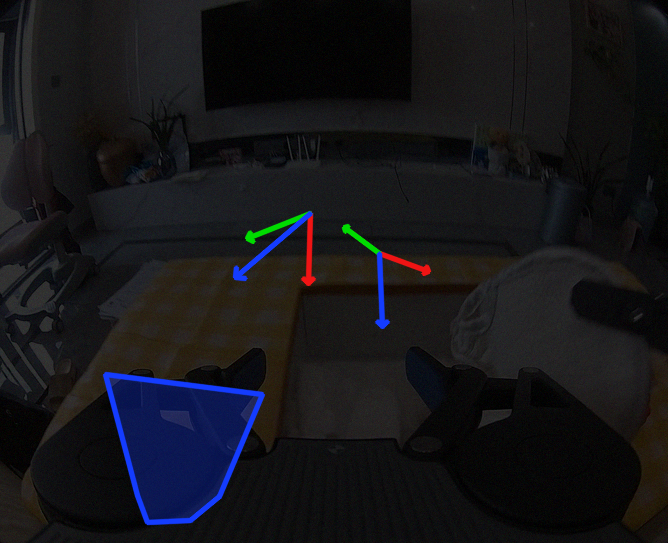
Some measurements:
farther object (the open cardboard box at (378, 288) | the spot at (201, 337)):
the spot at (201, 337)
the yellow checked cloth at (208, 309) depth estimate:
0.47 meters
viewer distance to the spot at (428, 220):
1.66 meters
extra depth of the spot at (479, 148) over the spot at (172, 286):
1.09 meters
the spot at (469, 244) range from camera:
1.47 meters
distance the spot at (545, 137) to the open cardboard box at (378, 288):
2.01 meters
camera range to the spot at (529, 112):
1.46 meters
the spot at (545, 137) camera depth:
1.53 meters
